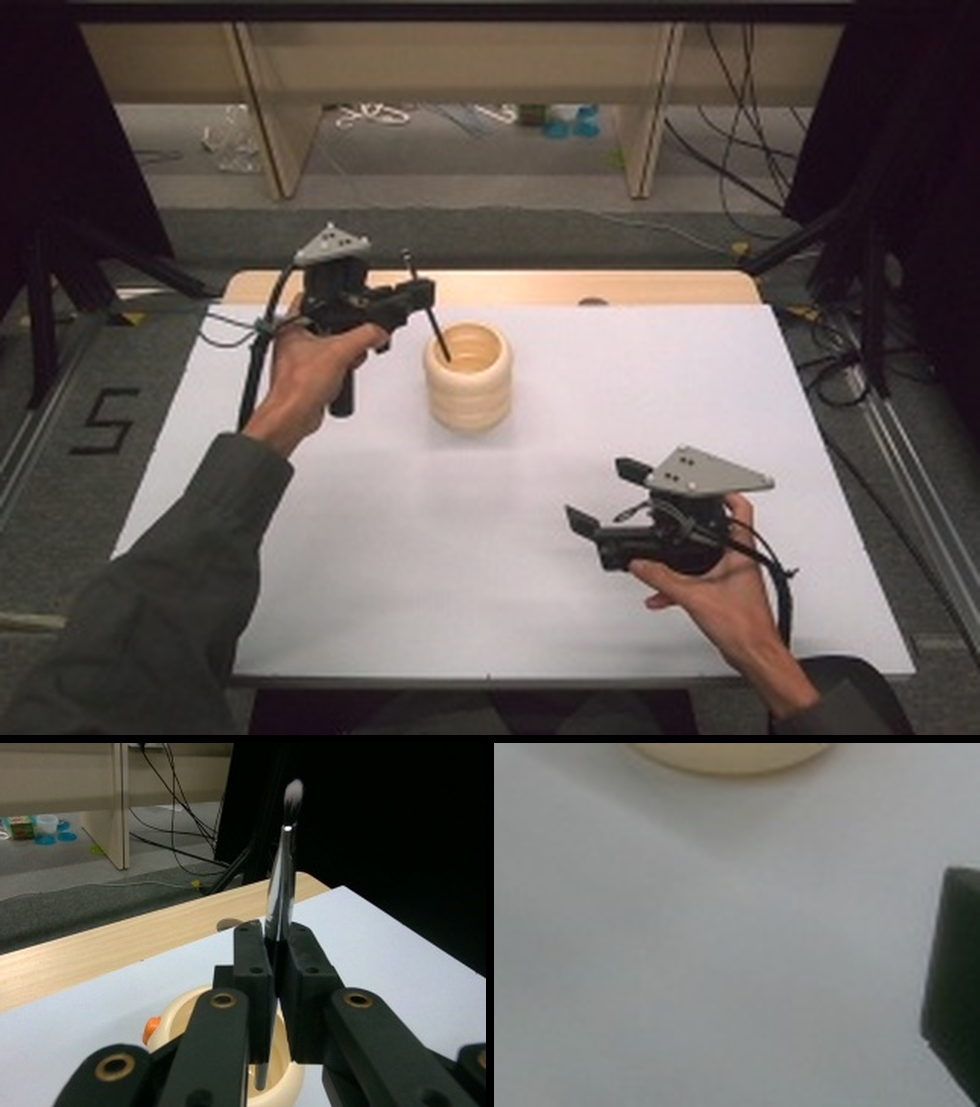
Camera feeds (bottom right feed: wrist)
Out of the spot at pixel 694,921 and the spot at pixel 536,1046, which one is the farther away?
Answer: Between the spot at pixel 694,921 and the spot at pixel 536,1046, the object deeper in the scene is the spot at pixel 694,921.
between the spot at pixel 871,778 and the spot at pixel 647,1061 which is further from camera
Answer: Between the spot at pixel 871,778 and the spot at pixel 647,1061, the more distant from the lens is the spot at pixel 871,778.
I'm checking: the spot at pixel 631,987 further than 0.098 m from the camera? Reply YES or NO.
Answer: YES.
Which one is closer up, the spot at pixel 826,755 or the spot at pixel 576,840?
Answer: The spot at pixel 826,755 and the spot at pixel 576,840 differ in depth, and the closer of them is the spot at pixel 576,840.
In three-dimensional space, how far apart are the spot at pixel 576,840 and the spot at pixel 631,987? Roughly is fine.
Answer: In the real scene, the spot at pixel 576,840 and the spot at pixel 631,987 are separated by 0.07 m, point to point.
